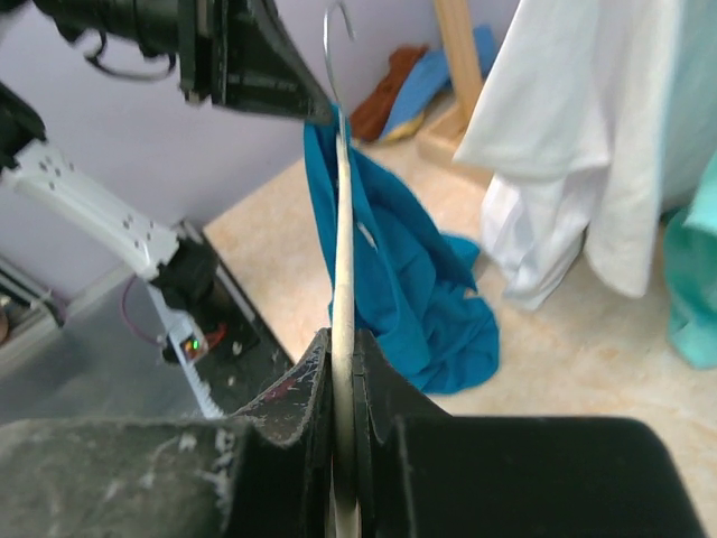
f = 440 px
| the spot at pixel (x=314, y=502) distance from viewpoint | 60 mm |
| the spot at pixel (x=551, y=354) camera distance | 496 mm |
| distance between the spot at pixel (x=62, y=304) and the spot at pixel (x=551, y=354) | 866 mm |
| spatial distance the spot at pixel (x=314, y=502) to the spot at pixel (x=134, y=64) | 840 mm |
| foreground pick, the spot at pixel (x=318, y=406) vs the spot at pixel (x=62, y=304) | the spot at pixel (x=318, y=406) |
| depth of the spot at pixel (x=407, y=39) | 985 mm |
| the spot at pixel (x=523, y=370) depth estimate | 495 mm |
| est. distance the spot at pixel (x=523, y=370) to the spot at pixel (x=318, y=406) | 464 mm |
